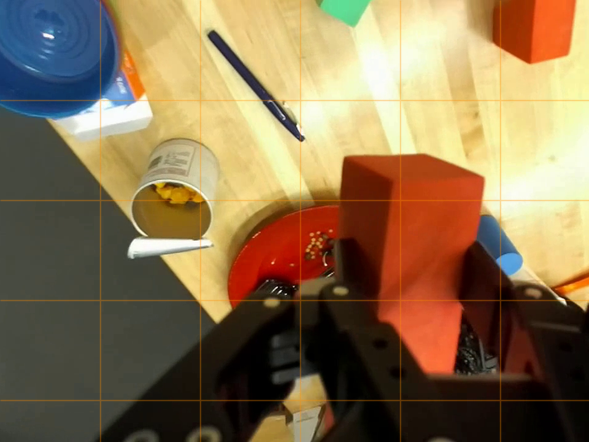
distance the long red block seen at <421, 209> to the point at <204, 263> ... 47.5 centimeters
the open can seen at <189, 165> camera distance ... 44.6 centimeters
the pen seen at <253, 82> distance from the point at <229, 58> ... 3.2 centimeters
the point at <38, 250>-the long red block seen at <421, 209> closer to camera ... the long red block seen at <421, 209>
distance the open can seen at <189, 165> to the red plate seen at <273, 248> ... 16.5 centimeters
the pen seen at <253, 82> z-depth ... 44.9 centimeters
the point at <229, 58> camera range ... 43.5 centimeters
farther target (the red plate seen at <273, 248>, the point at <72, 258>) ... the point at <72, 258>
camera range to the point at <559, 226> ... 58.7 centimeters
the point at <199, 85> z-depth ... 45.5 centimeters
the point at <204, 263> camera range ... 58.7 centimeters
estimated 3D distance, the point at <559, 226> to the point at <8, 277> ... 197.7 centimeters
